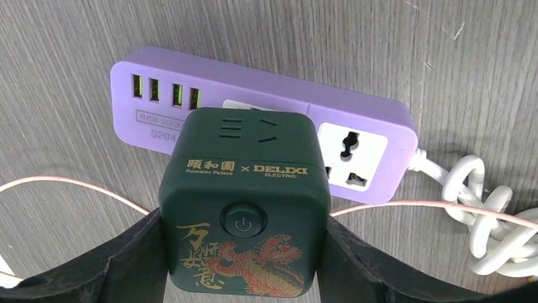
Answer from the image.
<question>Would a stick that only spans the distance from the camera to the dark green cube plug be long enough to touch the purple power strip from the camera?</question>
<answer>no</answer>
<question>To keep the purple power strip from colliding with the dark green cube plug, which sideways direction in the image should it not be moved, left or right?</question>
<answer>right</answer>
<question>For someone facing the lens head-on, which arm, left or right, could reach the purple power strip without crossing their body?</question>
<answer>right</answer>
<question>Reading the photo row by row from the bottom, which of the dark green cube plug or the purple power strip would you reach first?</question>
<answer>the dark green cube plug</answer>
